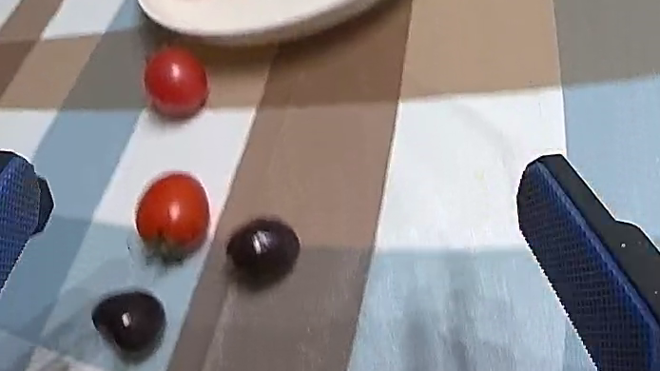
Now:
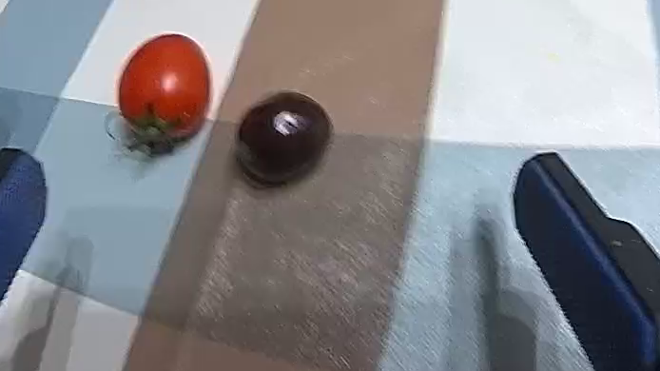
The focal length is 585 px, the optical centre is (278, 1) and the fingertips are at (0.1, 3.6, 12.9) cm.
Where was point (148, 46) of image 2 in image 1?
[159, 182]
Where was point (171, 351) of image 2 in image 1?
out of view
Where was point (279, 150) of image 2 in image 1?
[256, 261]
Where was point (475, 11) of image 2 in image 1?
[419, 141]
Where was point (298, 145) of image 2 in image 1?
[272, 256]
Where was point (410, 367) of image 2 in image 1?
out of view
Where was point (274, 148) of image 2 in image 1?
[252, 260]
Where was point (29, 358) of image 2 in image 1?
out of view
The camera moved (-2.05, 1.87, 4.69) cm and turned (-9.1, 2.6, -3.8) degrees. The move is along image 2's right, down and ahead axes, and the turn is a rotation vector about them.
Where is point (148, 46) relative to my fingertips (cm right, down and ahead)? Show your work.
In image 1: (159, 182)
Lens distortion: too large to triangulate
Depth: about 17.8 cm
Right of the camera = (x - centre x) * depth / focal length = (148 - 278) * 17.8 / 585 = -4.0 cm
Down from the camera = (y - centre y) * depth / focal length = (46 - 1) * 17.8 / 585 = 1.4 cm
From the fingertips = (right, down, depth) - fingertips = (-4.0, 1.4, 17.8) - (0.1, 3.6, 12.9) = (-4.1, -2.2, 4.9) cm
Between the fingers? no
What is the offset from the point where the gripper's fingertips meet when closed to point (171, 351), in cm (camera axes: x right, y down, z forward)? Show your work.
In image 1: out of view, so can't triangulate
Depth: about 13.2 cm
Right of the camera: about -2.8 cm
Down from the camera: about 9.2 cm
From the fingertips = (right, down, depth) - fingertips = (-2.8, 9.2, 13.2) - (0.1, 3.6, 12.9) = (-2.9, 5.6, 0.3) cm
Between the fingers? no
